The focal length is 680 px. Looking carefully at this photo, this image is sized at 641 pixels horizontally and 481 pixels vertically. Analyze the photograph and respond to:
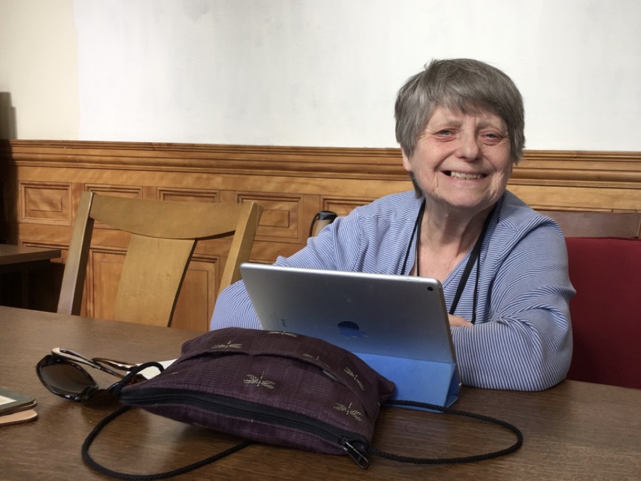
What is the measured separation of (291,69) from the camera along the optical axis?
100 inches

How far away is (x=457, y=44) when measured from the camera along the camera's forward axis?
2.28 metres

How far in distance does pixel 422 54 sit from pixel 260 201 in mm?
840

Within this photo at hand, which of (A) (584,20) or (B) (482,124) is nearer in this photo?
(B) (482,124)

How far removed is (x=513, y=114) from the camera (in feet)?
4.25

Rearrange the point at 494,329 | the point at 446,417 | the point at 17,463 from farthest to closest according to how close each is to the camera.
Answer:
the point at 494,329, the point at 446,417, the point at 17,463

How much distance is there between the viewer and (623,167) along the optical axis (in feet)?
6.92

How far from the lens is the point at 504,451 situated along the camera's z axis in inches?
27.6

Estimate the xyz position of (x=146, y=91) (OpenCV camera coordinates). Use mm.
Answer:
(-724, -617, 2828)

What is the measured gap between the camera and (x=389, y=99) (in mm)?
2412

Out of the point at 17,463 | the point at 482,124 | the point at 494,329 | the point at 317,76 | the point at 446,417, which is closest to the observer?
the point at 17,463

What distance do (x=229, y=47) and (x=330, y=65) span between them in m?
0.44

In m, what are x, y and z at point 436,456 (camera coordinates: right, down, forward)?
(0.12, 0.22, 0.69)

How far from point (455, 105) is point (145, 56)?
1884 millimetres

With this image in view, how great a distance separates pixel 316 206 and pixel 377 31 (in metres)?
0.67

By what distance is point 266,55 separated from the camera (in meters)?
2.59

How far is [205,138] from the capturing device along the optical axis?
2736mm

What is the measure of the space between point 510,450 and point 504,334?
1.04ft

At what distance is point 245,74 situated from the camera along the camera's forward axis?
104 inches

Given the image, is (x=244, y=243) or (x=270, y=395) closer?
(x=270, y=395)

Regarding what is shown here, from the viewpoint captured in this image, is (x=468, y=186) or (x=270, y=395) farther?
(x=468, y=186)

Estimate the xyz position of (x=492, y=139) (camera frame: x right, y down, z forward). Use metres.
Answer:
(0.33, -0.19, 1.32)

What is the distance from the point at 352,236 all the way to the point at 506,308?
40 centimetres
